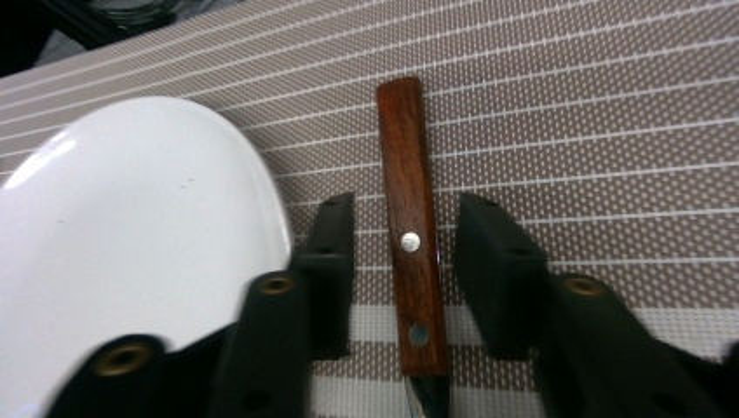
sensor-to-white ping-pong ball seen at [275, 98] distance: Not found
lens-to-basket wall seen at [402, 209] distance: Not in this picture
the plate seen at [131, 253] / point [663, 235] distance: 19.4 cm
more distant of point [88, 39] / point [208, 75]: Point [88, 39]
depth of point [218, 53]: 19.2 cm
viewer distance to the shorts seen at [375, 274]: Can't see any shorts
